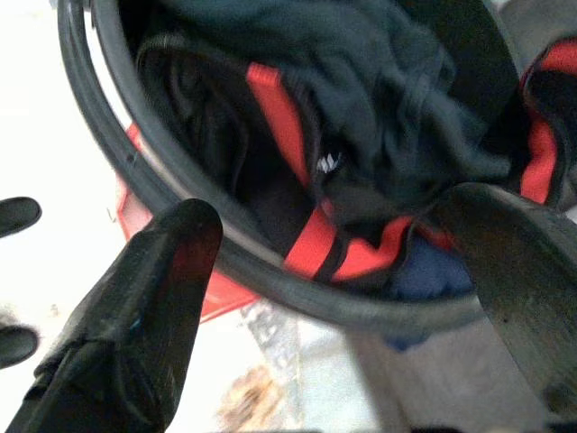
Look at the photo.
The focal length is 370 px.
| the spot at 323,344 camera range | 88.0 centimeters. |
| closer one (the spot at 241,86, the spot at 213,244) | The spot at 213,244. |
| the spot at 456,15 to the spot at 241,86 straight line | 23.5 centimeters. |
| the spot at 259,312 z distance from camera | 84.8 centimeters. |
